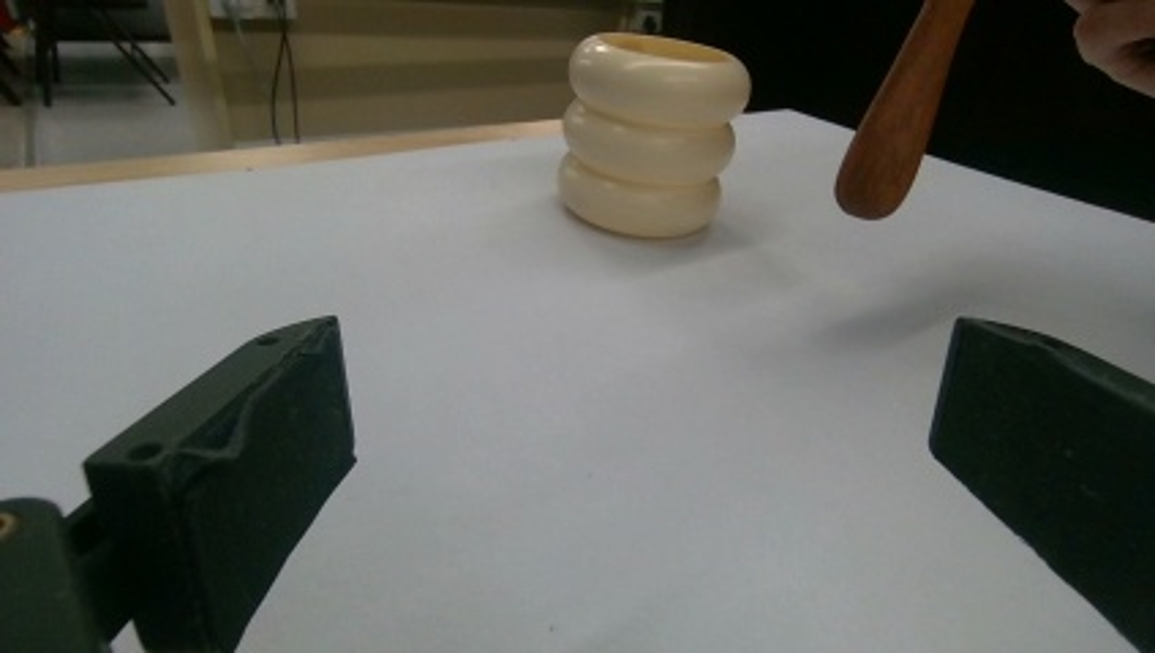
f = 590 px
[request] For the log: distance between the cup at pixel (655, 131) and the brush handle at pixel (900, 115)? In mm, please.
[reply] 120
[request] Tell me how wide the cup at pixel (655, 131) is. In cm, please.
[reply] 10.0
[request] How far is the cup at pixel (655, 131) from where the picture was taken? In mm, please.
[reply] 318
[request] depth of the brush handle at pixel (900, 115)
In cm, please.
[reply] 24.3
